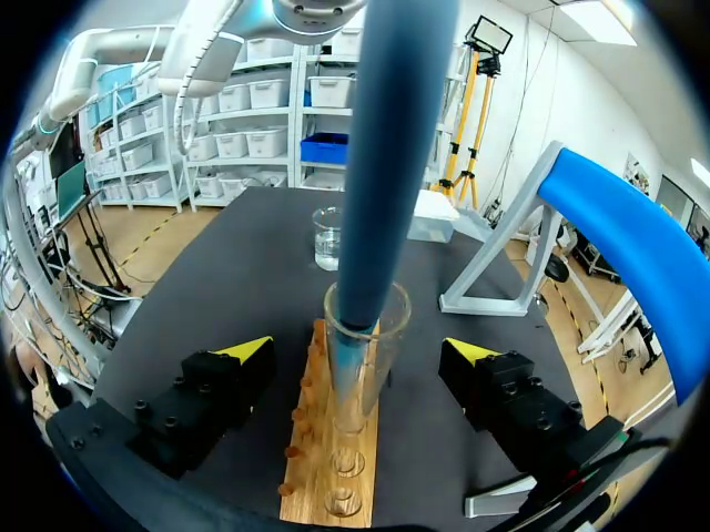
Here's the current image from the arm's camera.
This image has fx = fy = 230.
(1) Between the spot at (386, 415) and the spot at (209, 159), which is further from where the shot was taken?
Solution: the spot at (209, 159)
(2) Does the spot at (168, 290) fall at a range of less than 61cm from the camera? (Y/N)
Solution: Y
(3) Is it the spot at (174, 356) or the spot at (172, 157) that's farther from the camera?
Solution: the spot at (172, 157)
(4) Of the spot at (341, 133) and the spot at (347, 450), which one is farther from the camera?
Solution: the spot at (341, 133)
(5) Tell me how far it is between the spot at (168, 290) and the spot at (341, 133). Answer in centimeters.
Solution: 206.5cm
